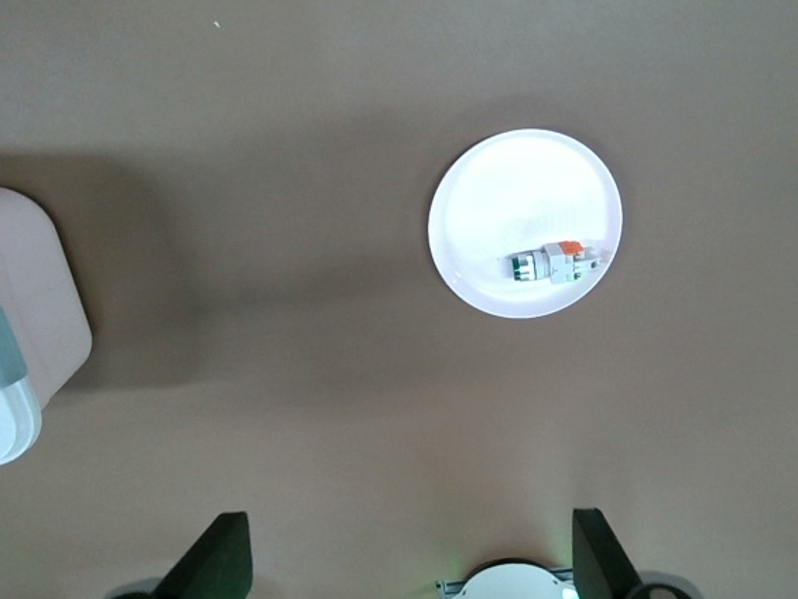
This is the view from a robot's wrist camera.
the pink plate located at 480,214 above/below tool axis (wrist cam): up by 12.0 cm
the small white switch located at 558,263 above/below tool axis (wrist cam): up by 7.3 cm
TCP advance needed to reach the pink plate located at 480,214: 37.8 cm
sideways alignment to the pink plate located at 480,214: right by 4.6 cm
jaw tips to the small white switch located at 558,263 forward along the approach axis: 36.1 cm
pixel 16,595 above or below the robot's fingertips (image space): below
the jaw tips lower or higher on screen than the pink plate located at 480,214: lower
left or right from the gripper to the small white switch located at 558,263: right
